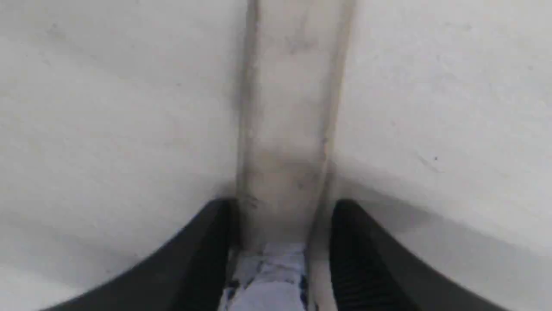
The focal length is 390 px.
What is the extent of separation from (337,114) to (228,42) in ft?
0.108

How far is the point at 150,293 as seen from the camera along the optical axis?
0.220 ft

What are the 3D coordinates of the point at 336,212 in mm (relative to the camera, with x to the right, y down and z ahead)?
(17, 19, 110)

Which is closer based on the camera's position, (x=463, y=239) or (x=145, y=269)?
(x=145, y=269)

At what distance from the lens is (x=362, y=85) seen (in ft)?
0.317

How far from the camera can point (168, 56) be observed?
0.097 meters

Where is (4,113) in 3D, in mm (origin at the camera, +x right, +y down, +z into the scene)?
(-73, -9, 103)

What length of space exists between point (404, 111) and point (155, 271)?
6.9 cm

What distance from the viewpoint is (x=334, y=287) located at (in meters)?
0.114

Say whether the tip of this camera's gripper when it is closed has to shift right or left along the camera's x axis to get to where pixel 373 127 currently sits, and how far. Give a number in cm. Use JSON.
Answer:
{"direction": "right", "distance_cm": 2.3}

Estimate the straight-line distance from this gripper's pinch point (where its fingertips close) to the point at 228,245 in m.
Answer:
0.018

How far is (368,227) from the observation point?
0.320ft

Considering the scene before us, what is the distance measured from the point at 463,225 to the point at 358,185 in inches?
1.23

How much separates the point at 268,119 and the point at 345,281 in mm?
48

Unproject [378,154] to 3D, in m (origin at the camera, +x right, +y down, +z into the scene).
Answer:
(0.027, 0.002, 0.102)

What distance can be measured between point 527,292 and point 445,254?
0.091 feet

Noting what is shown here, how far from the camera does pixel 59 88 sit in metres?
0.101

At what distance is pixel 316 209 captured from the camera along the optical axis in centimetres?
10.8

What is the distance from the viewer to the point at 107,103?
10.1cm

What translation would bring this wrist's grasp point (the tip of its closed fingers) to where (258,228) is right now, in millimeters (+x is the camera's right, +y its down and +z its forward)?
(-7, -4, -14)

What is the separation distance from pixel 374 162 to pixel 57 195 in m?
0.088

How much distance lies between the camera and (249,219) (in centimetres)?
10.7
